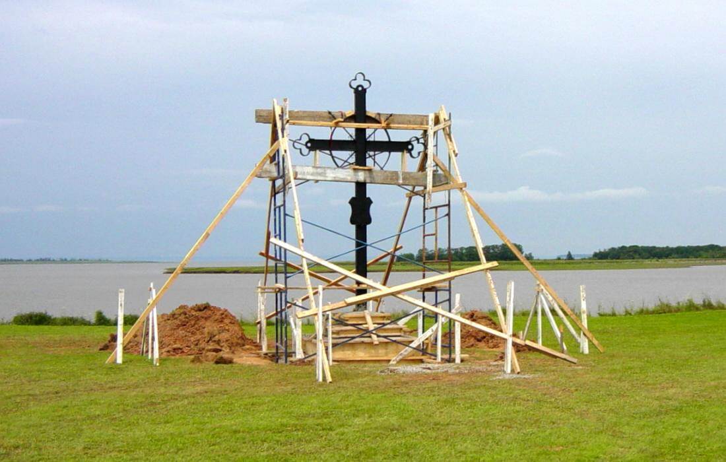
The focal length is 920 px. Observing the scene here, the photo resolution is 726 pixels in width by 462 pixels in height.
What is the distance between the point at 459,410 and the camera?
37.7 ft

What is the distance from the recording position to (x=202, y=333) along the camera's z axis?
20875 millimetres

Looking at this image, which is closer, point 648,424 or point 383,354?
point 648,424

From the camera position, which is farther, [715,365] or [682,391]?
[715,365]

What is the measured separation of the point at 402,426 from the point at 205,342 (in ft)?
33.9

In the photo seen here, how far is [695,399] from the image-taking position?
474 inches

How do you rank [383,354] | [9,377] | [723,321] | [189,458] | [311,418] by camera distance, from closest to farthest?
[189,458] < [311,418] < [9,377] < [383,354] < [723,321]

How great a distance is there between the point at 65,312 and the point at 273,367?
36.5m

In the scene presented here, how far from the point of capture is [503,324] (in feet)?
51.4

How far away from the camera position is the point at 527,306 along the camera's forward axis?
44531 millimetres

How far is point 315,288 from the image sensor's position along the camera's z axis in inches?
848

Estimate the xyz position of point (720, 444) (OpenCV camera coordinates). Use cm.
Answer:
(372, 222, 958)

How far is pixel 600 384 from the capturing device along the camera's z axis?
44.4ft

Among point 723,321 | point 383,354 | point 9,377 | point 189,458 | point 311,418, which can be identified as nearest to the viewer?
point 189,458

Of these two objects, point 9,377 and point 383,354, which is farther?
point 383,354

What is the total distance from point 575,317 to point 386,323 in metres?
3.67

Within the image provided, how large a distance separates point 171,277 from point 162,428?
6790 mm

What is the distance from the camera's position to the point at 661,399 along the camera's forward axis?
12102mm

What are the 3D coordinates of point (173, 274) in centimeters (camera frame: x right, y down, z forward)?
(-362, 83, 1756)

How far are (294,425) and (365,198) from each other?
9.08m

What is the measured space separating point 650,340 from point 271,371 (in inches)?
377

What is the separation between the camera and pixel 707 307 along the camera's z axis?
33.1 meters

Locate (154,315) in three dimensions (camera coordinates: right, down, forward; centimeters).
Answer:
(-395, 160, 1747)
